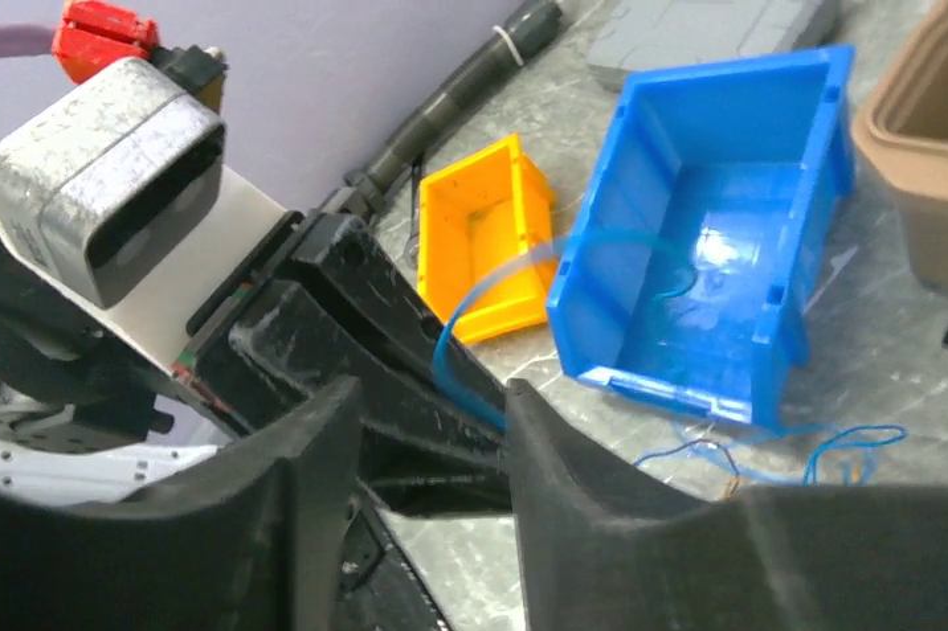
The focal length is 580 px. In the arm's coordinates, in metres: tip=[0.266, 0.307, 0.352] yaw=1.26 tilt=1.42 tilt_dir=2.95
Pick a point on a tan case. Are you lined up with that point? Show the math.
Tan case: pixel (928, 122)
Spot straight below the gripper: (493, 416)
Offset right in the image ≈ 0.155 m
Offset up in the image ≈ 0.171 m
Image right, in the arm's axes = (cos(yaw), sin(yaw)) = (cos(1.26), sin(1.26)) = (0.306, 0.952)
Image up, in the arm's axes = (-sin(yaw), cos(yaw)) = (-0.952, 0.306)
Move = offset right × image right + offset up × image up = 0.155 × (0.306, 0.952) + 0.171 × (-0.952, 0.306) = (-0.115, 0.200) m
Goal = tip + move = (0.266, 0.307) + (-0.115, 0.200) = (0.151, 0.507) m
Distance to move = √((-0.115)² + 0.200²) = 0.231 m
Lined up (within 0.02 m)? 0.231 ≥ 0.02, so no
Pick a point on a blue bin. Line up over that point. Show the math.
Blue bin: pixel (722, 175)
Spot straight below the gripper: (493, 416)
Offset right in the image ≈ 0.046 m
Offset up in the image ≈ 0.290 m
Image right, in the arm's axes = (cos(yaw), sin(yaw)) = (cos(1.26), sin(1.26)) = (0.306, 0.952)
Image up, in the arm's axes = (-sin(yaw), cos(yaw)) = (-0.952, 0.306)
Move = offset right × image right + offset up × image up = 0.046 × (0.306, 0.952) + 0.290 × (-0.952, 0.306) = (-0.262, 0.133) m
Goal = tip + move = (0.266, 0.307) + (-0.262, 0.133) = (0.004, 0.440) m
Distance to move = √((-0.262)² + 0.133²) = 0.294 m
Already lined up (within 0.02 m)? 0.294 ≥ 0.02, so no
